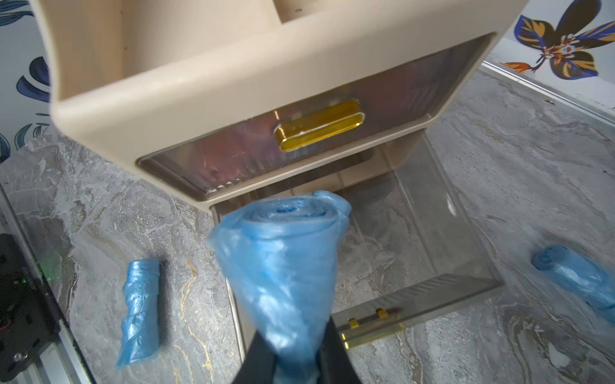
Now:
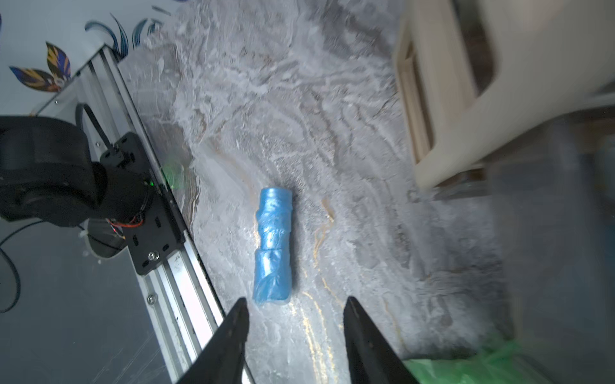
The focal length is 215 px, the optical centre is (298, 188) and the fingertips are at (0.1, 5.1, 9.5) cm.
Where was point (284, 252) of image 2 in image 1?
[149, 313]
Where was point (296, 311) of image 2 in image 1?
[166, 365]
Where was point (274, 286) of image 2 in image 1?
[137, 347]
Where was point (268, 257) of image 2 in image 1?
[132, 322]
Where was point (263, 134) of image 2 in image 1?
[137, 214]
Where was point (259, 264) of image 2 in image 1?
[123, 331]
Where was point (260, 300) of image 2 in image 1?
[121, 363]
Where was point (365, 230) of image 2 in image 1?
[220, 277]
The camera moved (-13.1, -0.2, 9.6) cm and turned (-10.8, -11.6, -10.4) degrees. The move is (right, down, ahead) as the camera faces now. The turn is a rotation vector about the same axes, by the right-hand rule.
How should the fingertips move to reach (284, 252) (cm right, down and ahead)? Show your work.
Match in image 1: (149, 313)
Lens distortion: small
Without the rotation = (149, 313) rotated by (10.8, 11.6, 10.4) degrees = (201, 234)
Shift in x = 201 - 284 = -83 px
Pixels from centre = 201 - 298 = -97 px
Depth = (focal length * move right - pixels from centre * move ahead) / shift = (215 * (-13.1) - (-97) * 9.6) / (-83) = (-2816.5 - (-931.2)) / (-83) = -1885.3 / (-83) = 22.7 cm
Right of the camera ~ -1.4 cm
Down from the camera ~ 6.3 cm
Offset = (right, down, depth) - fingertips = (-1.4, 6.3, 22.7) - (0.1, 5.1, 9.5) = (-1.5, 1.2, 13.2) cm
If I closed now, would that point be between the fingertips? no
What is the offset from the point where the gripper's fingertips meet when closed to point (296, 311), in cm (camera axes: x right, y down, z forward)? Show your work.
Match in image 1: (166, 365)
Lens distortion: small
Without the rotation = (166, 365) rotated by (10.8, 11.6, 10.4) degrees = (210, 276)
Shift in x = 210 - 296 = -86 px
Pixels from centre = 210 - 298 = -88 px
Depth = (focal length * move right - pixels from centre * move ahead) / shift = (215 * (-13.1) - (-88) * 9.6) / (-86) = (-2816.5 - (-844.8)) / (-86) = -1971.7 / (-86) = 22.9 cm
Right of the camera ~ -0.2 cm
Down from the camera ~ 12.3 cm
Offset = (right, down, depth) - fingertips = (-0.2, 12.3, 22.9) - (0.1, 5.1, 9.5) = (-0.3, 7.2, 13.4) cm
If I closed now, would that point be between the fingertips? no
